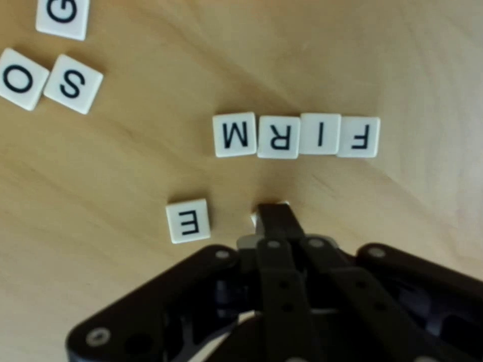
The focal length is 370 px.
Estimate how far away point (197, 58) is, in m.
0.160
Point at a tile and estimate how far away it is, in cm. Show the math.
Position in the image: (19, 77)
Opposite edges: (8, 100), (29, 59)
Span in the image = sqrt((29 - 8)^2 + (100 - 59)^2) = 46 px
Real span ≈ 1.9 cm
Depth = focal length * real span / span in the image = 370 * 1.9 / 46 = 15.3 cm
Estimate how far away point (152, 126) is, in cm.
16.4
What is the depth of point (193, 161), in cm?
16.9
